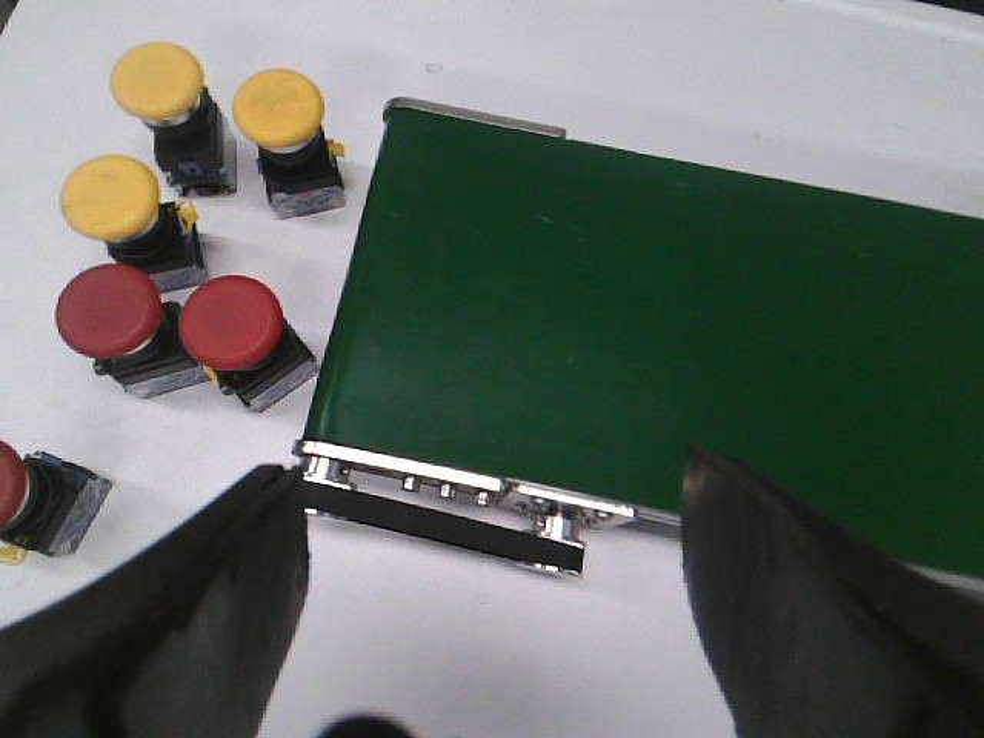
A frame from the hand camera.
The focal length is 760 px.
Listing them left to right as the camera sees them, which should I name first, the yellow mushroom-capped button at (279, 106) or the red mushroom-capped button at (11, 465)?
The red mushroom-capped button

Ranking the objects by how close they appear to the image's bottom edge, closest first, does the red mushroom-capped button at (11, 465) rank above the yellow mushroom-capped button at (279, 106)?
Yes

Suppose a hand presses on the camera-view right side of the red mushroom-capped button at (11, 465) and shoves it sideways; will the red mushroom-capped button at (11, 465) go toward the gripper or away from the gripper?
Away from the gripper

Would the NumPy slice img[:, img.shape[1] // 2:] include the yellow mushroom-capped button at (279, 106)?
No

